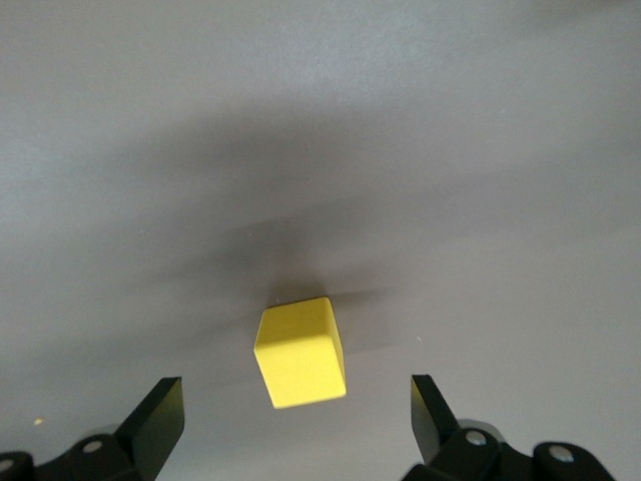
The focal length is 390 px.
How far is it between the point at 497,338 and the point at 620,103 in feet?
0.581

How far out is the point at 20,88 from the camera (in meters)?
0.230

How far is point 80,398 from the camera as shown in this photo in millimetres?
312

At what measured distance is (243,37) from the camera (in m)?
0.222

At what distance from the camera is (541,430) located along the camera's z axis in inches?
12.98

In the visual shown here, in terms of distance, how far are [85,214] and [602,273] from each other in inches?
14.34

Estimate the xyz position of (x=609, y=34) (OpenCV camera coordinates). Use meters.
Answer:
(0.167, -0.121, 0.224)

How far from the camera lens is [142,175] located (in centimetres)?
25.0

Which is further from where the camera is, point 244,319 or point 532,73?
point 244,319

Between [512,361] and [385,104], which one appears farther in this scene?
[512,361]

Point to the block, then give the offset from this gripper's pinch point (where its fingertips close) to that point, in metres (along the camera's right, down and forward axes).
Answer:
(300, 354), offset (-0.003, 0.011, 0.080)

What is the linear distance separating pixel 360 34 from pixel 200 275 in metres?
0.187

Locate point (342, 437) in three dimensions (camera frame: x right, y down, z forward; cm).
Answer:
(1.6, 16.7, 32.9)

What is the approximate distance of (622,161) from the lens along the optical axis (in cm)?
25.0

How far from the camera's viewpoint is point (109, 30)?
0.722 feet

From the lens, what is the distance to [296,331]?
25.1cm

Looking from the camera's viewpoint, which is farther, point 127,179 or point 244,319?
point 244,319

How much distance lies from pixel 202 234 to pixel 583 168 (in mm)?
256
